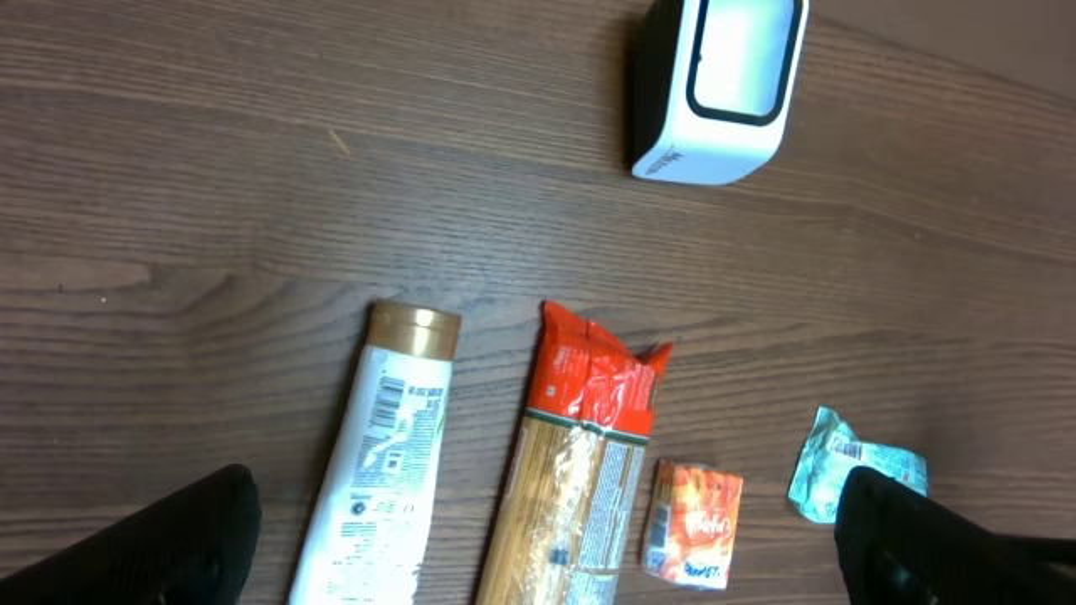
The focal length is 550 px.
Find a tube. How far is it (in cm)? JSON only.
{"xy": [367, 535], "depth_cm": 28.5}
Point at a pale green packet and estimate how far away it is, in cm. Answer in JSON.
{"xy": [834, 452], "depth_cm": 43.3}
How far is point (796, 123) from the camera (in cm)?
44.2
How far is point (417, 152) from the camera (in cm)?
33.6
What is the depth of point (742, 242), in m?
0.42
